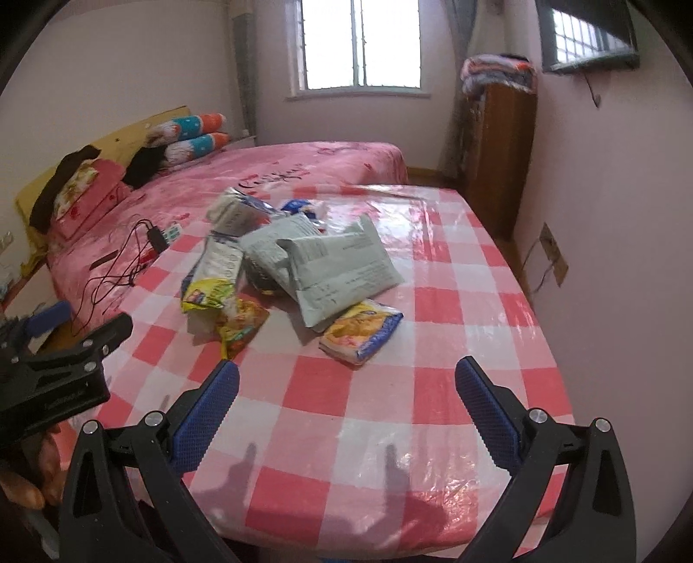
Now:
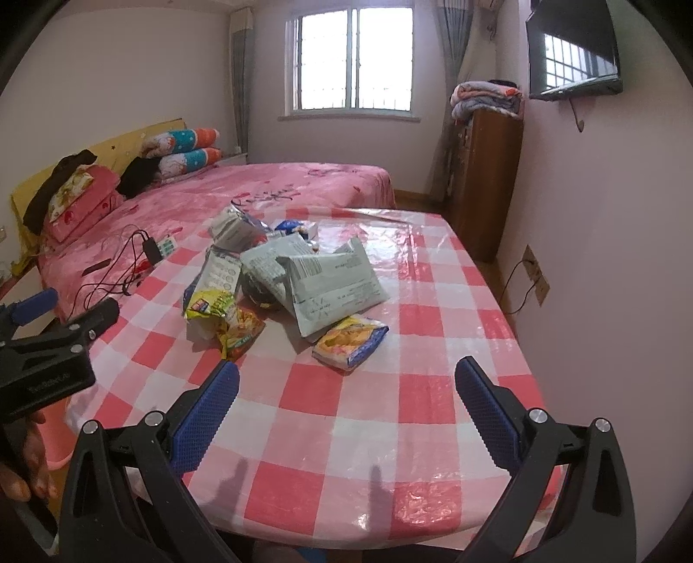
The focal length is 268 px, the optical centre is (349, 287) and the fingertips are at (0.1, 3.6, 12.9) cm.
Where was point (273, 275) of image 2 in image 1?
[275, 260]
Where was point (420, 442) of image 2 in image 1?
[435, 446]
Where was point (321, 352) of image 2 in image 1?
[328, 344]
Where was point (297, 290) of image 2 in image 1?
[300, 276]
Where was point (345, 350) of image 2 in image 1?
[354, 341]
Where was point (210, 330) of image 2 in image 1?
[210, 321]
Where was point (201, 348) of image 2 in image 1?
[202, 341]
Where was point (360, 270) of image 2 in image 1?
[371, 251]
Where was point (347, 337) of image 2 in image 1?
[356, 326]
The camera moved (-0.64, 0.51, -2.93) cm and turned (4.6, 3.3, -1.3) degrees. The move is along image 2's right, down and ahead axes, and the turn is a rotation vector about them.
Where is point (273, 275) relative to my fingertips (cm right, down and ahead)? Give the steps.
Match in image 1: (275, 260)
Lens distortion: small
Corrected for the turn = (275, 260) rotated by (-4.6, -3.3, 1.3) degrees = (259, 279)
Shift in x = 259 - 273 = -14 px
Pixels from centre = 259 - 349 = -90 px
Depth = (focal length * move right - pixels from centre * move ahead) / shift = (268 * (-0.64) - (-90) * (-2.93)) / (-14) = (-171.52 - 263.7) / (-14) = -435.22 / (-14) = 31.1 cm
Right of the camera ~ -9.1 cm
Down from the camera ~ -1.4 cm
Offset = (right, down, depth) - fingertips = (-9.1, -1.4, 31.1) - (0.1, 3.6, 12.9) = (-9.2, -5.0, 18.2) cm
Between the fingers? no
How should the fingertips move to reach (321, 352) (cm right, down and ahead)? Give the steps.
Match in image 1: (328, 344)
Lens distortion: too large to triangulate
Depth by eye ~ 27.0 cm
Right of the camera ~ -2.9 cm
Down from the camera ~ 6.8 cm
Offset = (right, down, depth) - fingertips = (-2.9, 6.8, 27.0) - (0.1, 3.6, 12.9) = (-3.0, 3.2, 14.1) cm
Between the fingers? no
